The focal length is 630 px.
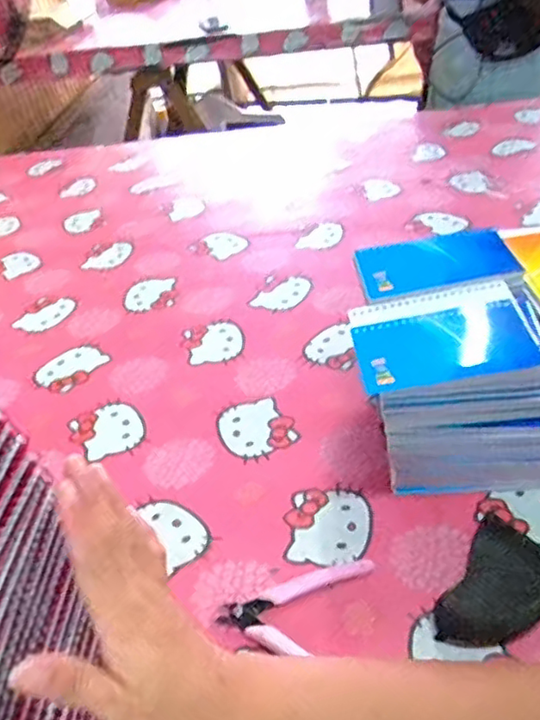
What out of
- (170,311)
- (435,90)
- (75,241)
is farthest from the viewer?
(435,90)

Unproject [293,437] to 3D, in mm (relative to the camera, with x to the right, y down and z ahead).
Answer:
(23, 76, 616)

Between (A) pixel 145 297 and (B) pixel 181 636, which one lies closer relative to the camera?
(B) pixel 181 636

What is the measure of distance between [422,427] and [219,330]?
339 millimetres

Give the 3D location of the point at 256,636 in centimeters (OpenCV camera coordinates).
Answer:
(-1.0, 20.2, 45.4)

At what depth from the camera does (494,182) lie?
1.01 metres

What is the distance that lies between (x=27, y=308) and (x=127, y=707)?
67.6 cm

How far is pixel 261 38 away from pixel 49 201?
1.25m

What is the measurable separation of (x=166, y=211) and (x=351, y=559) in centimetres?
73.5

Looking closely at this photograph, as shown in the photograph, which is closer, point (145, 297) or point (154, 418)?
point (154, 418)

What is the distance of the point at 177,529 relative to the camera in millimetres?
550

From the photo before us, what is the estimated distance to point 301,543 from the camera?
0.52m

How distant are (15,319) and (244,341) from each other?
32.9 centimetres

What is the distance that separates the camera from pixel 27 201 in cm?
115.9

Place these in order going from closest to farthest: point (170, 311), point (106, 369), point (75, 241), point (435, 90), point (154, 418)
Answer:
point (154, 418)
point (106, 369)
point (170, 311)
point (75, 241)
point (435, 90)

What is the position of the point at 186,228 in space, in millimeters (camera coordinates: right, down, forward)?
(-131, -207, 1011)

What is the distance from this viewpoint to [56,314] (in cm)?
85.4

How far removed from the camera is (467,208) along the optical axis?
95.3 cm

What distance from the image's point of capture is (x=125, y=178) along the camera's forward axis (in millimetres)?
1213

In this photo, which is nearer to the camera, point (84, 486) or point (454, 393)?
point (84, 486)

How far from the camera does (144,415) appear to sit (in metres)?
0.68

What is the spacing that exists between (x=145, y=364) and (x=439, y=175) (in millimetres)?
636

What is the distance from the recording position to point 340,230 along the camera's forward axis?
92.5cm
